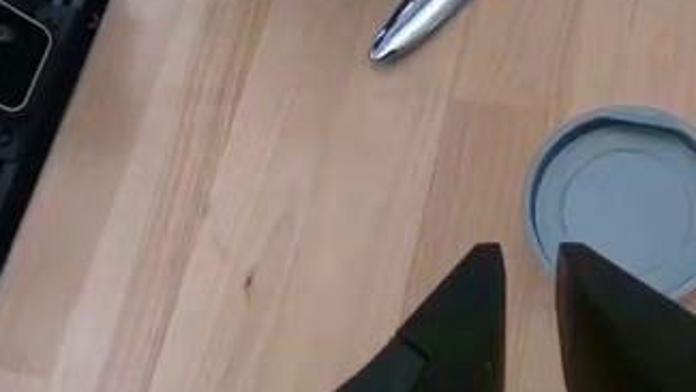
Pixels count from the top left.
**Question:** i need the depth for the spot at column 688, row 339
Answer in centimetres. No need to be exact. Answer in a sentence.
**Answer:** The z-distance from the camera to the spot at column 688, row 339 is 7 centimetres.

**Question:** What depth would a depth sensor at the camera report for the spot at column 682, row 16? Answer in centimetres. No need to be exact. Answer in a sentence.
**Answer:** The spot at column 682, row 16 appears at a camera distance of 24 centimetres.

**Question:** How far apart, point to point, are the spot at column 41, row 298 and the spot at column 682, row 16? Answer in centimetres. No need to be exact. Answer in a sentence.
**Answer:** A string stretched from the spot at column 41, row 298 to the spot at column 682, row 16 would measure 29 centimetres.

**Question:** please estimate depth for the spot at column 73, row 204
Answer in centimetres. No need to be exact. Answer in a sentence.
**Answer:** The camera sees the spot at column 73, row 204 at a depth of 33 centimetres.

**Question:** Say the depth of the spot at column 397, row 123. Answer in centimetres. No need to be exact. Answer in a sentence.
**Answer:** From where the picture was taken, the spot at column 397, row 123 is about 28 centimetres away.

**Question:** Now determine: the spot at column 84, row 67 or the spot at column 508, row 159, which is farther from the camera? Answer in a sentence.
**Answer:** Comparing the spot at column 84, row 67 with the spot at column 508, row 159, the object at greater depth is the spot at column 84, row 67.

